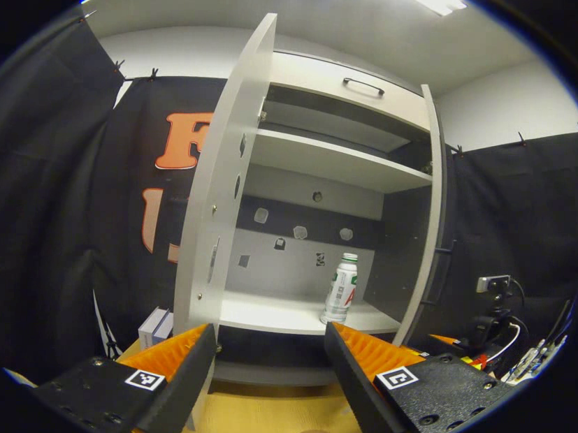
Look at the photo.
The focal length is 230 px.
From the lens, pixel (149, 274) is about 76.7 cm away.
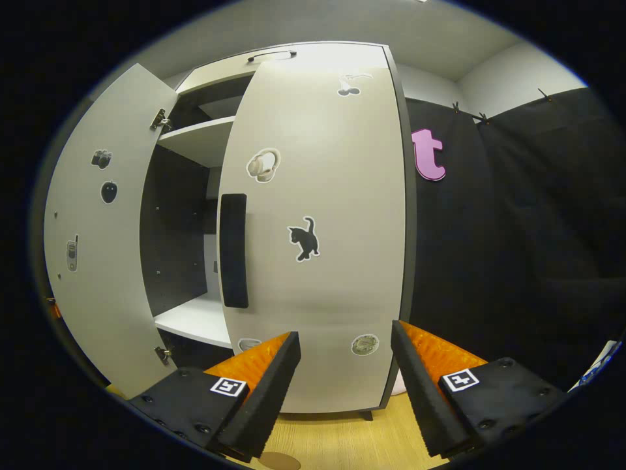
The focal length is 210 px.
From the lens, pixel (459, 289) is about 69.0 cm away.
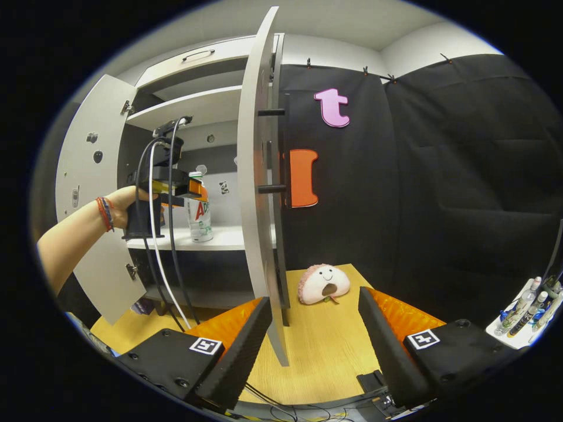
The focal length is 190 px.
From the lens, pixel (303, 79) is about 74.9 cm away.
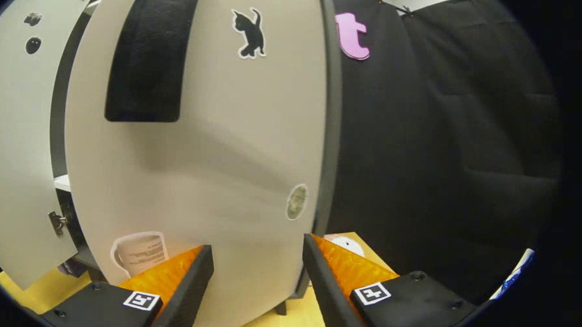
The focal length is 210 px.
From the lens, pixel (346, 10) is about 62.6 cm away.
